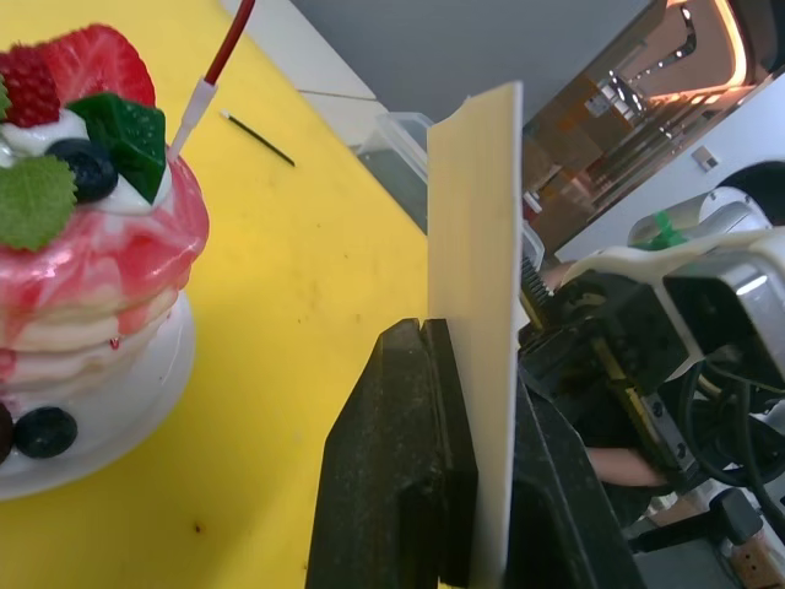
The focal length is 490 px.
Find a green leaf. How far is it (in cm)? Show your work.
Position in the image: (37, 189)
Edge pixels: (38, 157), (38, 249)
Span in pixels = 249 - 157 = 92 px
Actual span ≈ 1.9 cm
Distance = focal length × actual span / span in pixels = 490 × 1.9 / 92 = 10.1 cm
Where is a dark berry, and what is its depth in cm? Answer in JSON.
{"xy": [88, 160], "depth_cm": 10.4}
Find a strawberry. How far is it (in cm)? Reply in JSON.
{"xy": [26, 74], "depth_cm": 10.4}
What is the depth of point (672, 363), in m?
0.182
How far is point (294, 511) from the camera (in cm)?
18.0
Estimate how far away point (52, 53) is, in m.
0.122
